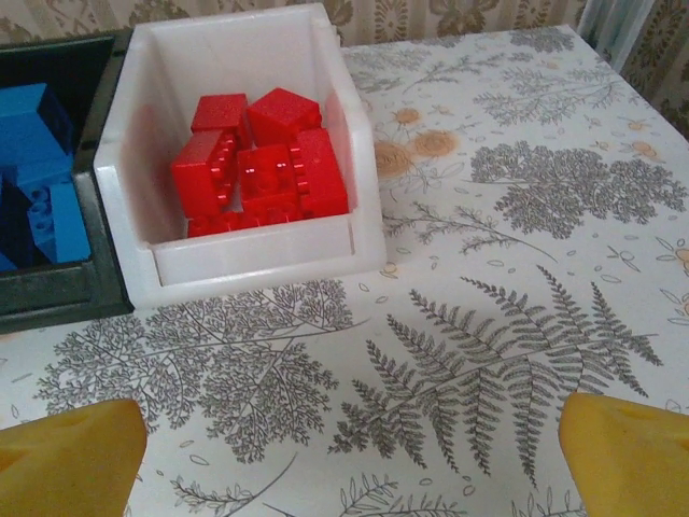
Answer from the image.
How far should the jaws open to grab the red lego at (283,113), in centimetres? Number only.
4.4

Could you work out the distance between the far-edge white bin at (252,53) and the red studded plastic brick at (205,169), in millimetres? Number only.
108

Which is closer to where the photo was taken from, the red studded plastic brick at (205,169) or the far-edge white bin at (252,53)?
red studded plastic brick

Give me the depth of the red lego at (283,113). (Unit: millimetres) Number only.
271

